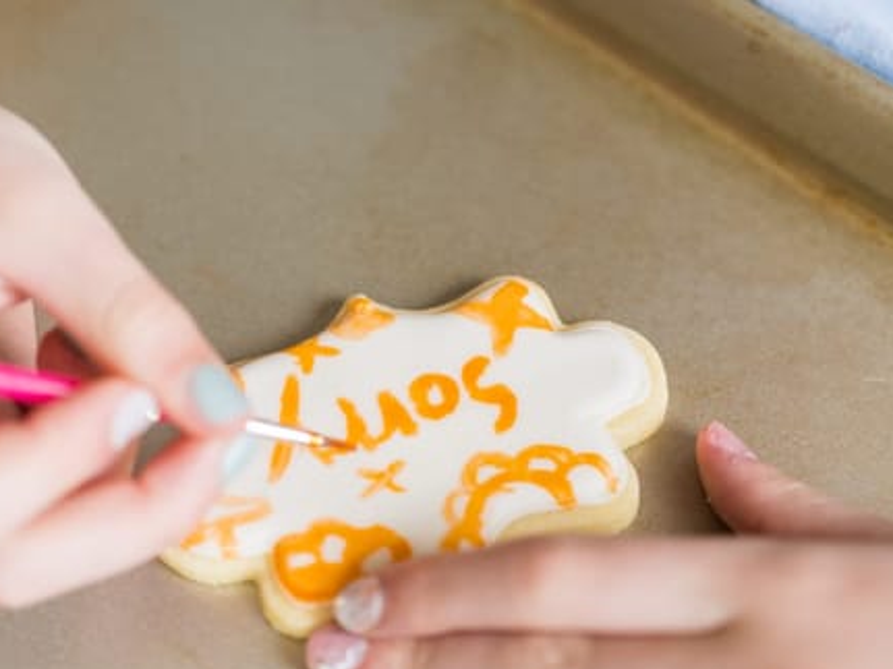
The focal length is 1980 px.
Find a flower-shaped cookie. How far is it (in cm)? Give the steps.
Location: (429, 444)
Endpoints: (164, 556), (657, 357)
Size in the image = sqrt((657 - 164)^2 + (556 - 357)^2) = 532 px
Real size ≈ 9.0 cm
Distance = focal length * real size / size in the image = 1980 * 9.0 / 532 = 33.5 cm
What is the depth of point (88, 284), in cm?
28.9
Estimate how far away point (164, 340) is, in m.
0.28
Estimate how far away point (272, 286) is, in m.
0.36
